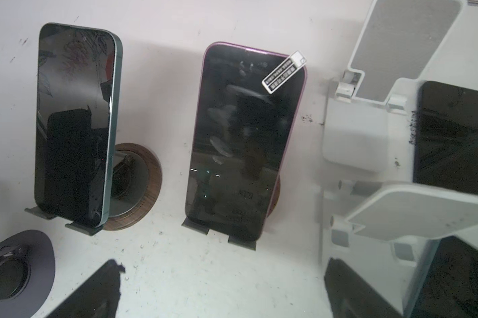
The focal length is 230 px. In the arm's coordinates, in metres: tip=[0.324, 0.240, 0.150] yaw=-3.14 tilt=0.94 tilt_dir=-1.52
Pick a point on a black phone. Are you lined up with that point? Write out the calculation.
Black phone: pixel (245, 118)
Going straight down, the gripper lands at: (233, 267)
Error right in the picture: about 0.014 m
Error up in the picture: about 0.090 m
Picture right, in the arm's axes = (cos(yaw), sin(yaw)) = (cos(-3.14), sin(-3.14)) = (-1.000, -0.002)
Picture up, in the arm's axes = (-sin(yaw), cos(yaw)) = (0.002, -1.000)
Move = error right * picture right + error up * picture up = 0.014 * (-1.000, -0.002) + 0.090 * (0.002, -1.000) = (-0.014, -0.090) m
Goal = tip + move = (0.324, 0.240) + (-0.014, -0.090) = (0.310, 0.150) m
Length of the move = sqrt((-0.014)^2 + (-0.090)^2) = 0.091 m
Lined up (within 0.02 m)? 0.091 >= 0.02, so no
